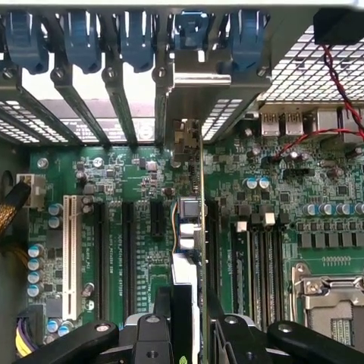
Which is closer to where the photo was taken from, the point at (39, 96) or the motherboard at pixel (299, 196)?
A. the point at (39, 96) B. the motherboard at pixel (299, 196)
A
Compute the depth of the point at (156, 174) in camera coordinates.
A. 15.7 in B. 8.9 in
B
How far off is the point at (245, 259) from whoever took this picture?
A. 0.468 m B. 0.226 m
B
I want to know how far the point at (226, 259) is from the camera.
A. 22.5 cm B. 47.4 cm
A
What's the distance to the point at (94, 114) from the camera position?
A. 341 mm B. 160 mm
B
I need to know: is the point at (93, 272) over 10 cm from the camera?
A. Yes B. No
A
